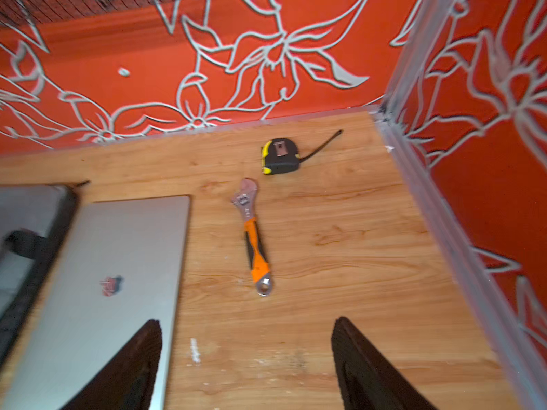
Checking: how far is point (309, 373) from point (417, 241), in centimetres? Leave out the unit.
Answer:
24.7
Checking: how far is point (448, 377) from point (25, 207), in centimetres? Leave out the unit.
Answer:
73.1
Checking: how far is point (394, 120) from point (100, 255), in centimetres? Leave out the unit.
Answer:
67.7
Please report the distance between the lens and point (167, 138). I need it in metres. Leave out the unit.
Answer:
0.543
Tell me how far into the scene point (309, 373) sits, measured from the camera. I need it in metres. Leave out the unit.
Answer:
0.300
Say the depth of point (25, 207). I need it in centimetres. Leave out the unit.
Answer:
40.5
